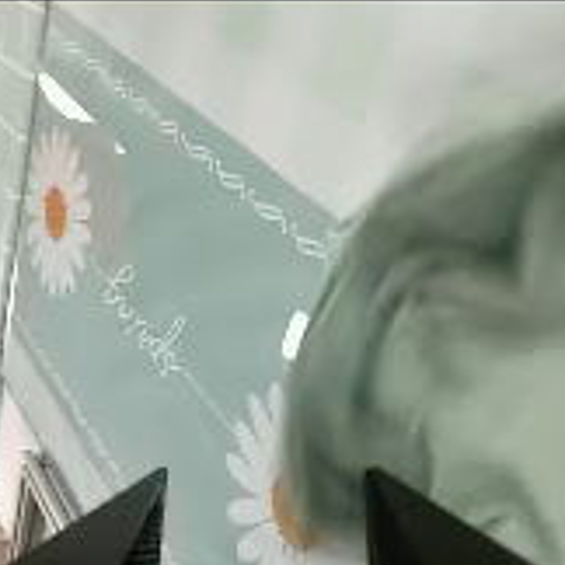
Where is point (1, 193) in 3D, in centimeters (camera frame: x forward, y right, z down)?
(72.3, -25.4, -8.0)

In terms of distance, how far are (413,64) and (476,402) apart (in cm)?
13.0

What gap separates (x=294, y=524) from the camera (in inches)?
14.95

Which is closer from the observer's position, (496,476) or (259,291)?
(496,476)

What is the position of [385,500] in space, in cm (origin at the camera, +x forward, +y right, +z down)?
(17.2, 2.2, 4.7)

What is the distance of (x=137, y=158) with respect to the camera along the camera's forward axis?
502 millimetres

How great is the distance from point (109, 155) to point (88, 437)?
20.6cm

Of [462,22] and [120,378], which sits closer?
[462,22]

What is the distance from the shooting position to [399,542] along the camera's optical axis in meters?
0.161

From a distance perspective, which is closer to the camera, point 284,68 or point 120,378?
point 284,68

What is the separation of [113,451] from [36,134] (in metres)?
0.268

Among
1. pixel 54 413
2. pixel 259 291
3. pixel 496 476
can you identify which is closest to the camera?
pixel 496 476

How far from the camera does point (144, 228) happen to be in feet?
1.625

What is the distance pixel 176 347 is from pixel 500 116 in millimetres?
249

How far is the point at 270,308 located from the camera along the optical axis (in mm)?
389

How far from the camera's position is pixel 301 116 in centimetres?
36.7

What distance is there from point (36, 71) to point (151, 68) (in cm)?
19.6

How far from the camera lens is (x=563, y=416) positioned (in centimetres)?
26.2

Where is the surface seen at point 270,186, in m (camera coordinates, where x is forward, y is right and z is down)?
(0.387, -0.006, -0.046)

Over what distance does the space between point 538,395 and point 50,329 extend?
45.5cm

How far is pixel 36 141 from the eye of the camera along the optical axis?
0.645 meters

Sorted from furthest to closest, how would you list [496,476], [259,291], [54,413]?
[54,413] > [259,291] > [496,476]

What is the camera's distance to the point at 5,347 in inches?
28.93
